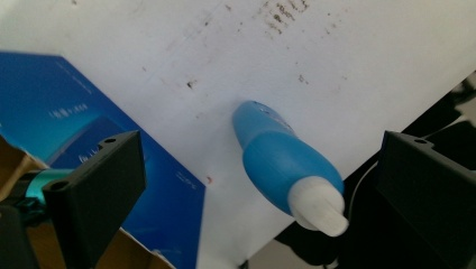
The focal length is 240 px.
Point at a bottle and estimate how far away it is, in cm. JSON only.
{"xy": [284, 163], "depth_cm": 16.8}
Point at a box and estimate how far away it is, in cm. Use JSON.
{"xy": [67, 127], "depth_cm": 20.2}
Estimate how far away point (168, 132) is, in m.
0.326
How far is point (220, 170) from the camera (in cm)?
34.8
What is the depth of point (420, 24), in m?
0.310
